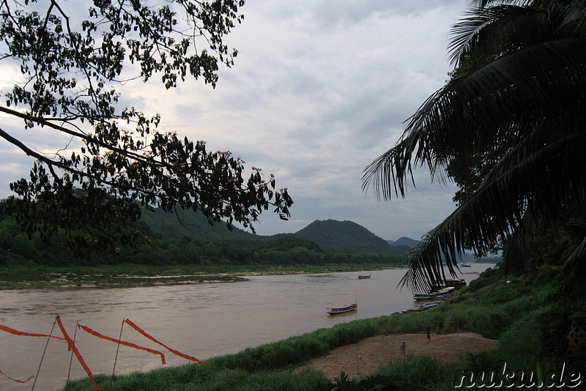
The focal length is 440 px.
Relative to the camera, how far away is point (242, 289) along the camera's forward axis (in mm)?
48656

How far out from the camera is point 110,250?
18.5 feet

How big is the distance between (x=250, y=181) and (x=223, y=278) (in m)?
61.7

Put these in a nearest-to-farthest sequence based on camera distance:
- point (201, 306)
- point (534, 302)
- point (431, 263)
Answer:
point (431, 263)
point (534, 302)
point (201, 306)

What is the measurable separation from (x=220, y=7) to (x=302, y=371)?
8.41 m

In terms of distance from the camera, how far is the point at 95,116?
19.1 feet

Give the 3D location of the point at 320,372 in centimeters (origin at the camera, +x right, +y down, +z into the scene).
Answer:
(64, 411, 1017)

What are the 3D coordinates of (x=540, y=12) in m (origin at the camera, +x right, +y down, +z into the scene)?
(3.42, -2.52, 6.05)

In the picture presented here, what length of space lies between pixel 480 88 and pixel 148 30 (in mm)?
4323

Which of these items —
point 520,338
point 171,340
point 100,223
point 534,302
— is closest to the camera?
point 100,223

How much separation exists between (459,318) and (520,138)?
1216 centimetres

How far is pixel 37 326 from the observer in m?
23.2

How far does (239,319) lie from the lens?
1048 inches

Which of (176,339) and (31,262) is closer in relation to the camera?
(176,339)

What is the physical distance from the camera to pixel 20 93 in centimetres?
580

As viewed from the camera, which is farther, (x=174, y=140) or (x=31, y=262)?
(x=31, y=262)

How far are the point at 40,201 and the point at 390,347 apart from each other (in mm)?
11953

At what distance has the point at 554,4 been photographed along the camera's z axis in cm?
592

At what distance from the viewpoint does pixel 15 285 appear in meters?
45.1

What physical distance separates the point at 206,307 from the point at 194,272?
47.1 meters

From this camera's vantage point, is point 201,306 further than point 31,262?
No

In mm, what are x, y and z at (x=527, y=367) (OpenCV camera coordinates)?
(4035, 2974, 7551)

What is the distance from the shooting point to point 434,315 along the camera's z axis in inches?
716
